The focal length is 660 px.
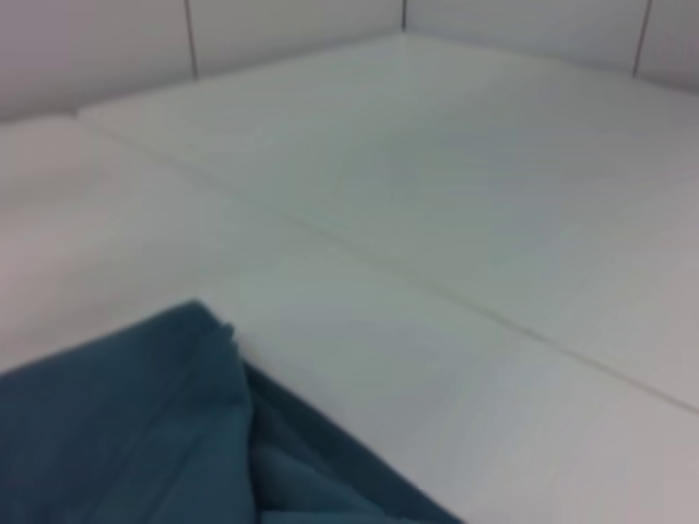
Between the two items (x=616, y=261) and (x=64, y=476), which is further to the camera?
(x=616, y=261)

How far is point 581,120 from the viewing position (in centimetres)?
77.4

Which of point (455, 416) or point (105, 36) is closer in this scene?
point (455, 416)

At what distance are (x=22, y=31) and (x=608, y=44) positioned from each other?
0.766m

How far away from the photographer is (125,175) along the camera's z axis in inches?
24.17

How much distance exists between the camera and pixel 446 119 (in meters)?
0.772

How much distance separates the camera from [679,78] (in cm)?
89.7

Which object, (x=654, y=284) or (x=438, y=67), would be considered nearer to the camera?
(x=654, y=284)

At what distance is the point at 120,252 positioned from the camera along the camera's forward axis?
1.599 feet

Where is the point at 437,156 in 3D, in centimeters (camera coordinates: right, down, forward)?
(8.3, -11.0, 67.0)

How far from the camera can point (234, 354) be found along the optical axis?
0.342 meters

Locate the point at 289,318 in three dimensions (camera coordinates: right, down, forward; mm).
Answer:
(-42, 33, 418)

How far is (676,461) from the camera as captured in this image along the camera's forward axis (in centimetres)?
32.1

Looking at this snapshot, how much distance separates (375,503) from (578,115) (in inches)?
25.13

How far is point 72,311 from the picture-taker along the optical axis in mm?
420

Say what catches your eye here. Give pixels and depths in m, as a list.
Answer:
- shirt [132,427]: 0.301 m

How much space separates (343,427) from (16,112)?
0.660 metres

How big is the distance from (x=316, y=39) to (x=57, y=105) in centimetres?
42.0
